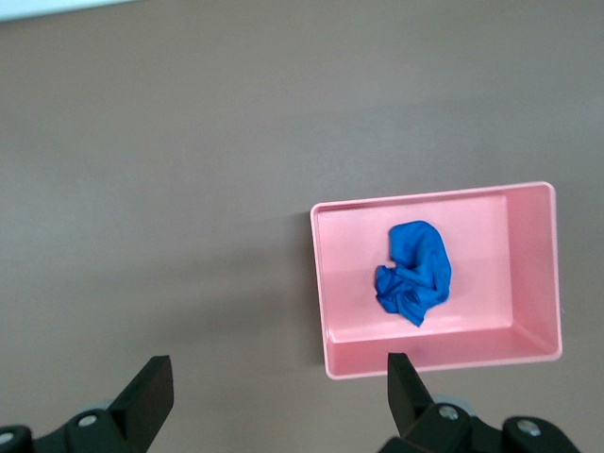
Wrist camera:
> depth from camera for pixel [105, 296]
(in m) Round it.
Pixel [105, 296] sits about 0.59 m away.
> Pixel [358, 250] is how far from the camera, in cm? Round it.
It's 58 cm away.
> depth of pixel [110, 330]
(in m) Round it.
0.60 m from the camera.
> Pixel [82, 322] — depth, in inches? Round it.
I'd estimate 24 in.
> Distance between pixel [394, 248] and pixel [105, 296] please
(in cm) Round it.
That's roughly 47 cm.
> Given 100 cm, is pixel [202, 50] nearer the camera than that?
yes
